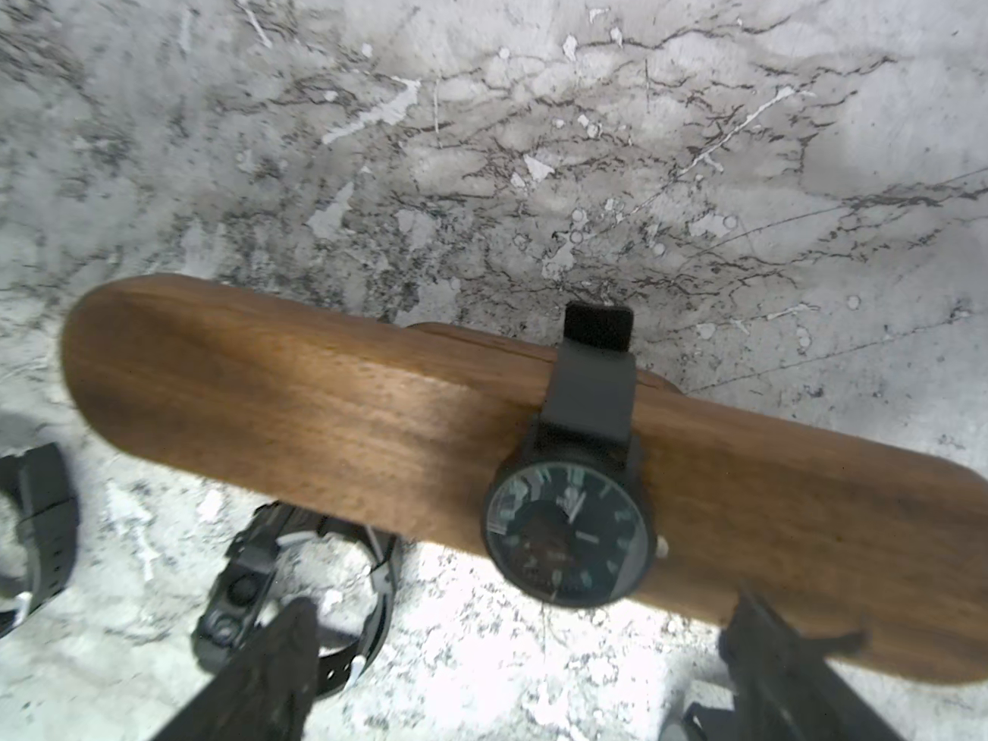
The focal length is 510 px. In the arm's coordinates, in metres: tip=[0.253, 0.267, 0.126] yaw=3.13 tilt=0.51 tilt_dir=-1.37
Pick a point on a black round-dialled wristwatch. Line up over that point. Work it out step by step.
Black round-dialled wristwatch: pixel (568, 513)
Where the gripper would land: (542, 573)
Error right in the image ≈ 0.007 m
Error up in the image ≈ 0.014 m
Image right, in the arm's axes = (cos(yaw), sin(yaw)) = (cos(3.13), sin(3.13)) = (-1.000, 0.012)
Image up, in the arm's axes = (-sin(yaw), cos(yaw)) = (-0.012, -1.000)
Move = error right * image right + error up * image up = 0.007 * (-1.000, 0.012) + 0.014 * (-0.012, -1.000) = (-0.007, -0.014) m
Goal = tip + move = (0.253, 0.267) + (-0.007, -0.014) = (0.246, 0.253) m
Length of the move = sqrt((-0.007)^2 + (-0.014)^2) = 0.016 m
Lined up already (within 0.02 m)? 0.016 < 0.02, so yes
